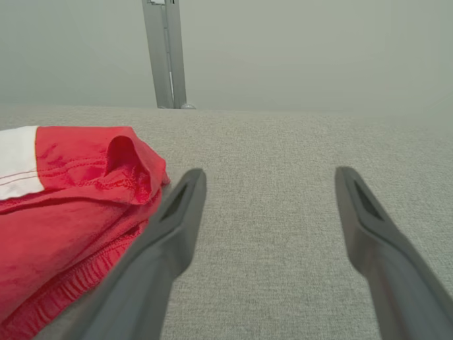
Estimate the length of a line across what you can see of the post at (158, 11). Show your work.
Actual size ≈ 7.6 cm
Opposite edges: (143, 13), (179, 9)
Size in pixels = √((179 − 143)² + (13 − 9)²) = 36 px
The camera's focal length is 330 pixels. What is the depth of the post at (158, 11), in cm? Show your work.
Distance from the camera = focal length × actual size ÷ size in pixels = 330 × 7.6 ÷ 36 = 69.7 cm
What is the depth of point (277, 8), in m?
0.685
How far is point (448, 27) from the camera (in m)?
0.696
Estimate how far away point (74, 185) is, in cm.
22.2
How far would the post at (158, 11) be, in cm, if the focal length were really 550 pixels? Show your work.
Distance from the camera = focal length × actual size ÷ size in pixels = 550 × 7.6 ÷ 36 = 116.1 cm
